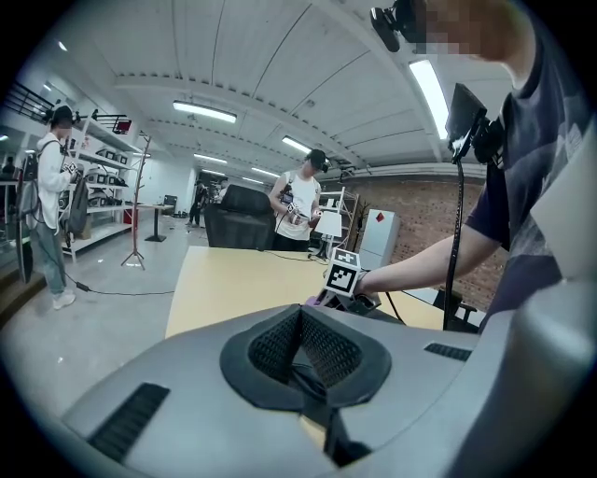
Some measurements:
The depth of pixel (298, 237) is 120 centimeters.
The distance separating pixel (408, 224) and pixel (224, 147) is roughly 566 centimeters.
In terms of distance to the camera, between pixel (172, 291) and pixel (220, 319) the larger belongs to pixel (172, 291).
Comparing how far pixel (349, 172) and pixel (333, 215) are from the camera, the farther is pixel (349, 172).
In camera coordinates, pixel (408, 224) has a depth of 249 centimeters.
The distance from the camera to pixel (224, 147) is 394 centimeters.
